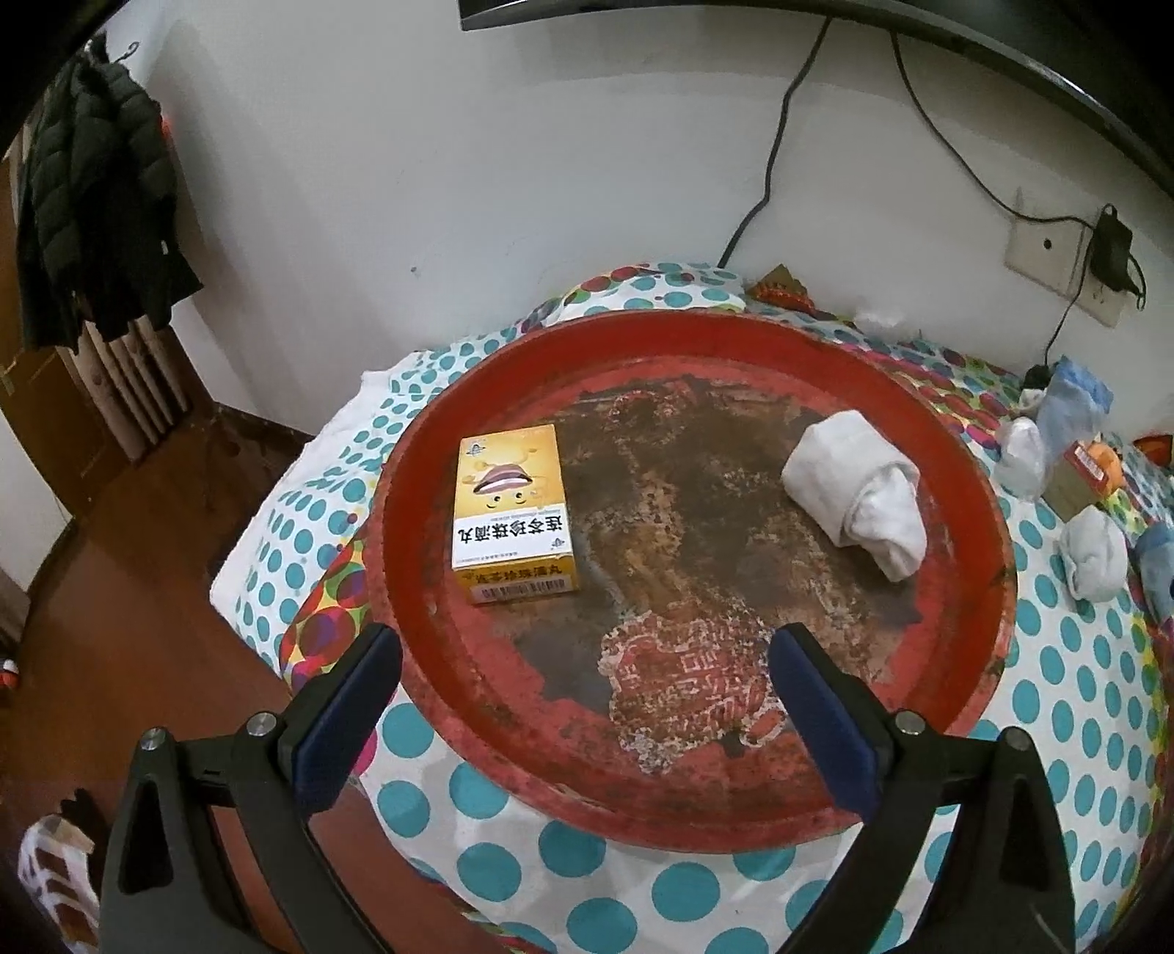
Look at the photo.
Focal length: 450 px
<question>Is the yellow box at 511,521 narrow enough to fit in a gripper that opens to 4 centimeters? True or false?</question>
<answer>false</answer>
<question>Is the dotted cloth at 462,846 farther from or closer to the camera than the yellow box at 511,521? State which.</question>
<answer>closer</answer>
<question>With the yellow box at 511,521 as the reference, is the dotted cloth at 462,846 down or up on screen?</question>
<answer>down</answer>
